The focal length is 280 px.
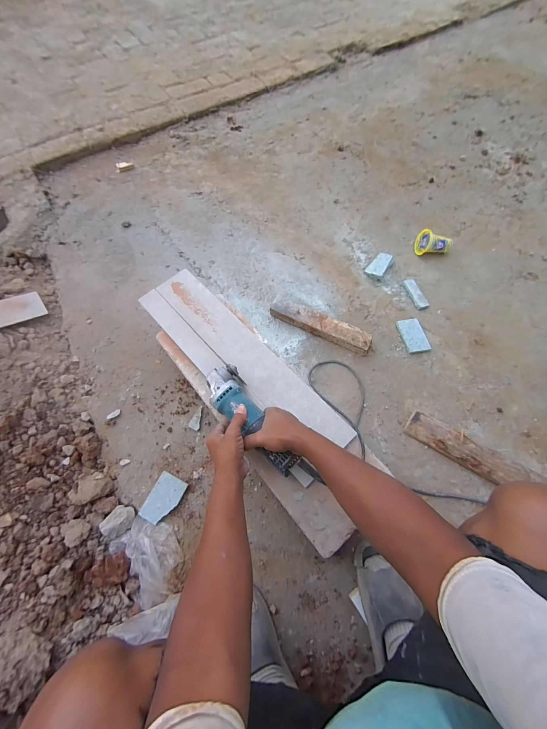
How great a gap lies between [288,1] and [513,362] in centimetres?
253.4

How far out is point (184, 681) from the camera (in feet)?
0.81

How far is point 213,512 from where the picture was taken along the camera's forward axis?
1.279ft

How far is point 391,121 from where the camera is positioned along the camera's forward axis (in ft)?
4.16

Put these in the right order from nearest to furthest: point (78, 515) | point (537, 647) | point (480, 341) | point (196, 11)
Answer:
1. point (537, 647)
2. point (78, 515)
3. point (480, 341)
4. point (196, 11)

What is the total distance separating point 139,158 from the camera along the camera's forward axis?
117.9 cm

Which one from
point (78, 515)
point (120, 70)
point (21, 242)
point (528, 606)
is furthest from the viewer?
point (120, 70)

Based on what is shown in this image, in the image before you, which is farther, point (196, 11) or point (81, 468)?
point (196, 11)

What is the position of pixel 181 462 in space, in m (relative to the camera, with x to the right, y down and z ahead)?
(-0.220, 0.234, 0.677)

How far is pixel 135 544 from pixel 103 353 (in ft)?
1.64

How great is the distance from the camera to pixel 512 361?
28.30 inches

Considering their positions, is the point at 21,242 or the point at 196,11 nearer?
the point at 21,242

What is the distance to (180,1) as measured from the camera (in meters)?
1.73

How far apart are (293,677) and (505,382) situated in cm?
76.9

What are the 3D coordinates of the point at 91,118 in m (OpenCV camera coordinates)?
(-0.770, -1.042, 1.204)

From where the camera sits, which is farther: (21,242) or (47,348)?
(21,242)

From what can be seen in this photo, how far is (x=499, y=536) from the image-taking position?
11.65 inches

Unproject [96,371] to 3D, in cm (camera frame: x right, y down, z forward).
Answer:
(-48.9, 2.1, 78.6)

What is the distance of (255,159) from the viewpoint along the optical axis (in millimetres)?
1162

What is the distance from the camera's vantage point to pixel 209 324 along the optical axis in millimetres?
691

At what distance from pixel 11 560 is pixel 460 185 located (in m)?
1.68

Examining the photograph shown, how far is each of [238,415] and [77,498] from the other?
45.1 cm

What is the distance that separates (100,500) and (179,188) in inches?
42.58
